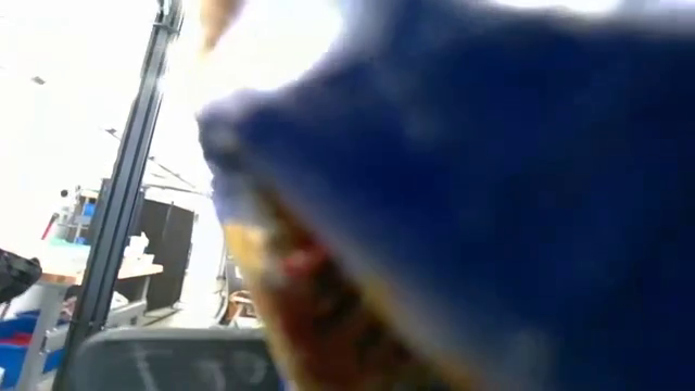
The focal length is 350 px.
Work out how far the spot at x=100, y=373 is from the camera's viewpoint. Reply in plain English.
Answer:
The depth is 4 centimeters.
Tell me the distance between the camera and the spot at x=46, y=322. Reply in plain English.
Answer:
Approximately 200 centimeters.
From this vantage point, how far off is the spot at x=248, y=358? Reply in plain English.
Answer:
5 centimeters.
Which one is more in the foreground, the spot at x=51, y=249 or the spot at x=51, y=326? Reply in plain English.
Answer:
The spot at x=51, y=326 is in front.
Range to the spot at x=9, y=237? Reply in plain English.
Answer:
About 244 centimeters.
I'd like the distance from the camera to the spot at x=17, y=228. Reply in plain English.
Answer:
It's roughly 263 centimeters from the lens.
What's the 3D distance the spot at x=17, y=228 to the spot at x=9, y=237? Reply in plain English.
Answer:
roughly 23 centimeters
